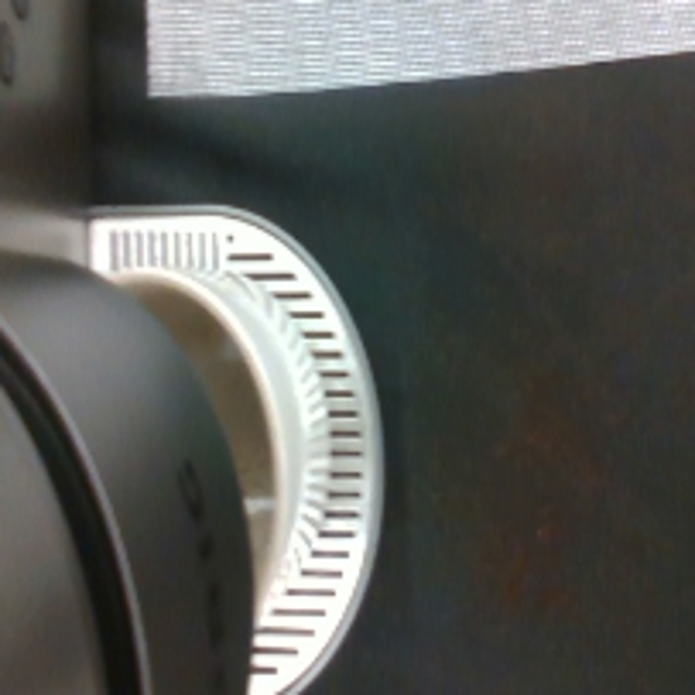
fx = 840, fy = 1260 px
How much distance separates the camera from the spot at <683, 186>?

36.9 cm

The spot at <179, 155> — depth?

39.1 cm

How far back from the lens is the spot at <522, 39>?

37.7 cm

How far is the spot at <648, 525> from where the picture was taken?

37.1 cm

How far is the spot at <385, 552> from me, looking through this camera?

38.3 cm

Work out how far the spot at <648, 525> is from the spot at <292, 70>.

20.9 cm

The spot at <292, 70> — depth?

38.7 cm

